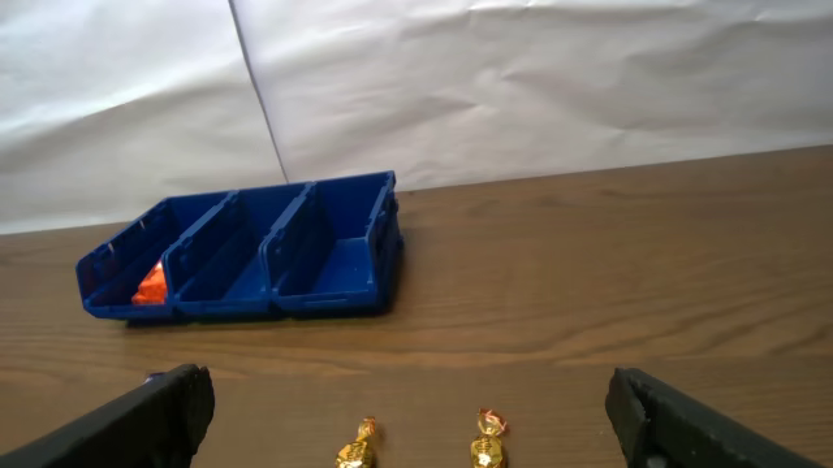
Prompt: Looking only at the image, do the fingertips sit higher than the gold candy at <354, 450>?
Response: Yes

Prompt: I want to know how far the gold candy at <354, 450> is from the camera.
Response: Roughly 26.1 centimetres

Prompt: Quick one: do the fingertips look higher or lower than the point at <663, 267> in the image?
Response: Lower

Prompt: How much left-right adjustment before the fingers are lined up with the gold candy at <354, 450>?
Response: 3.9 centimetres to the left

